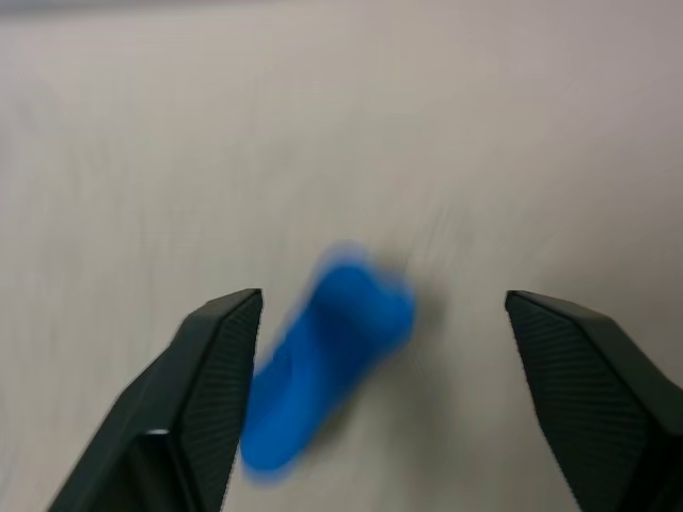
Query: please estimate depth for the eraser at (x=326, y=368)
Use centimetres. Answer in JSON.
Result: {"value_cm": 10.6}
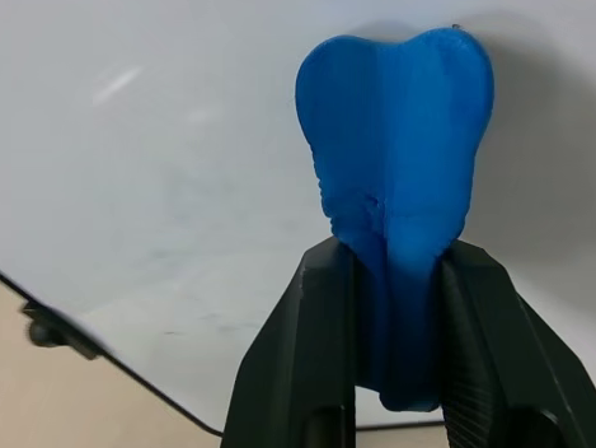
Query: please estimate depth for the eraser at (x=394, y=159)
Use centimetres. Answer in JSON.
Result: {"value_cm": 8.3}
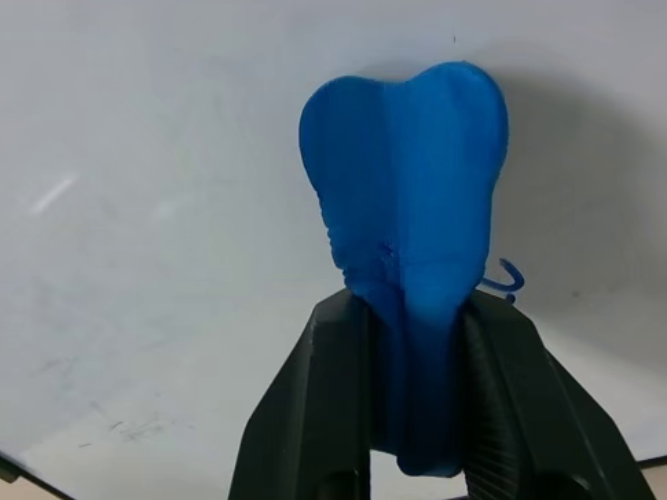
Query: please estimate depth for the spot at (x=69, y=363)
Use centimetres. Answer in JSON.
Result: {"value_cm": 15.3}
